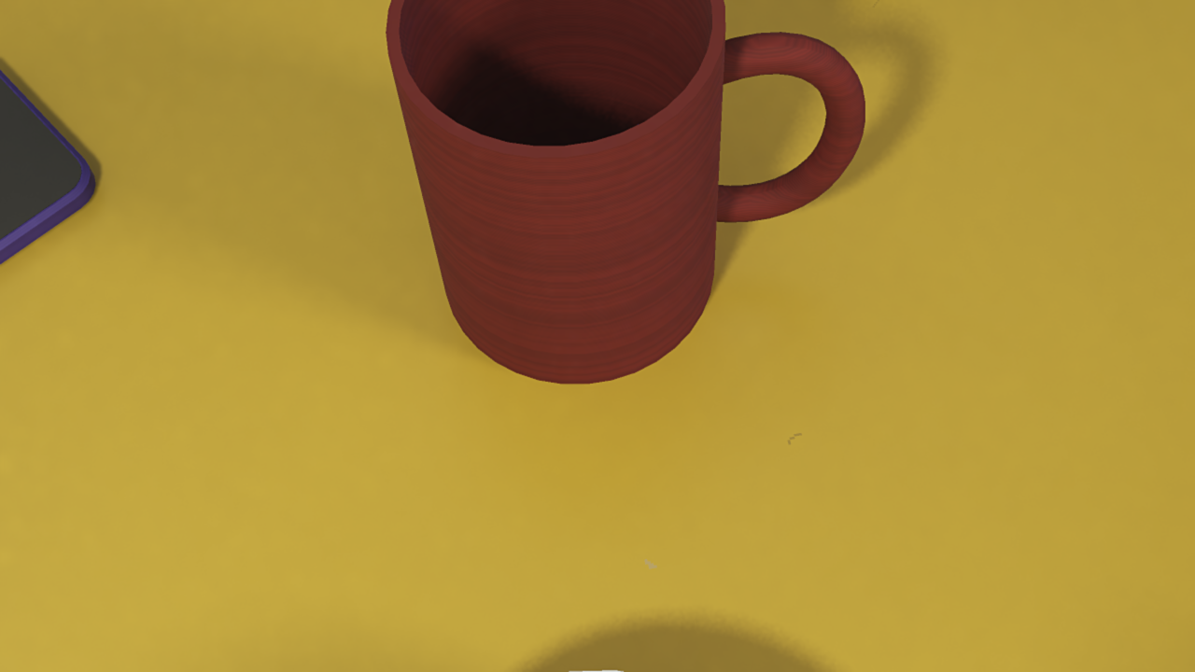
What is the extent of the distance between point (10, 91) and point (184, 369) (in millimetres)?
112

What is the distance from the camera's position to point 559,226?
1.178 feet

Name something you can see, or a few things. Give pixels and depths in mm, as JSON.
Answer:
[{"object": "mug", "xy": [607, 210], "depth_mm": 356}]

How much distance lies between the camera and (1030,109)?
466 millimetres

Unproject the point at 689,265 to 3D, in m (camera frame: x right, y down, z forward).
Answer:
(0.023, -0.018, 0.402)

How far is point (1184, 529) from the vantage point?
0.400 meters

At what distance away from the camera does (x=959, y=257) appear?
442 mm

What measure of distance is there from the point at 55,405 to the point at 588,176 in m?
0.179

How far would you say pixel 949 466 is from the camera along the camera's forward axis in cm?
41.1

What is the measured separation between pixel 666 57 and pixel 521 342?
83 mm

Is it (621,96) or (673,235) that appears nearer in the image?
(673,235)

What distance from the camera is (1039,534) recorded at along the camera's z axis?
0.400 m

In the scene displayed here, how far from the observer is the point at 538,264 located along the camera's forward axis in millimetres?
374

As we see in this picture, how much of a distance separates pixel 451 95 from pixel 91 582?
0.156 m

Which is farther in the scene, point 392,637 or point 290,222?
point 290,222

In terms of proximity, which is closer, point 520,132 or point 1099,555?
point 1099,555

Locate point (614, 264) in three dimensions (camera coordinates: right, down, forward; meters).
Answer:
(0.004, -0.017, 0.377)

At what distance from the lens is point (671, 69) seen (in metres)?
0.406
